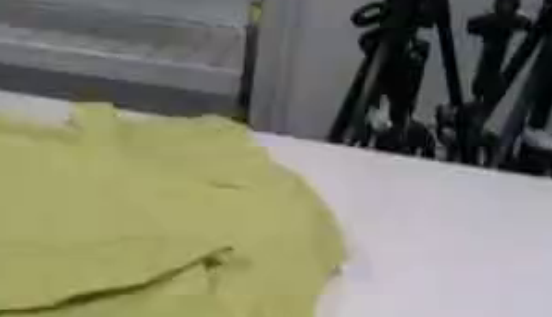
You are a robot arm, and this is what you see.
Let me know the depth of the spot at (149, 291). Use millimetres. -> 303 millimetres
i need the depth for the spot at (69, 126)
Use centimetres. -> 50.4 centimetres
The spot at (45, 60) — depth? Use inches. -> 40.6 inches
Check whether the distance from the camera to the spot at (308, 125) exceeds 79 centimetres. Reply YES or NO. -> YES
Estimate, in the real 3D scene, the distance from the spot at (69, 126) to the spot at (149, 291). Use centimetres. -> 24.7 centimetres
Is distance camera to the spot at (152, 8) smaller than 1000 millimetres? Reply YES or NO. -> NO
